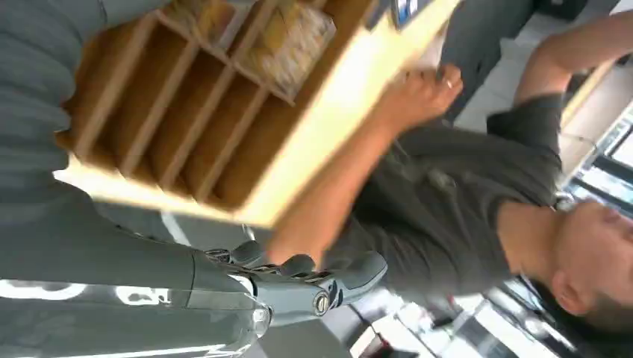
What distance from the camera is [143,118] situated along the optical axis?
21.6 centimetres

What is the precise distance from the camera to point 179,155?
0.24 meters

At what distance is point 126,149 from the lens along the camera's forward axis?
22.2cm

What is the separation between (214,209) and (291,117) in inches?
3.94

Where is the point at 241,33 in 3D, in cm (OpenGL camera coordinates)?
(-5.2, 10.2, -22.1)

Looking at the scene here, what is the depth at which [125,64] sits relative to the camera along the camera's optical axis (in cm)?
19.7

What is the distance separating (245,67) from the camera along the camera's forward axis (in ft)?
0.76

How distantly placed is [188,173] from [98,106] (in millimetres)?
79

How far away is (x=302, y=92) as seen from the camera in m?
0.26

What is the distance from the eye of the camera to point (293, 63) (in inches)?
9.48

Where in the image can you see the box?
[179, 134]

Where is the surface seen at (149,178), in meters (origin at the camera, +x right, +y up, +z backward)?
(-0.125, 0.002, -0.240)

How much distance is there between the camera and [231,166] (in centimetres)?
27.6
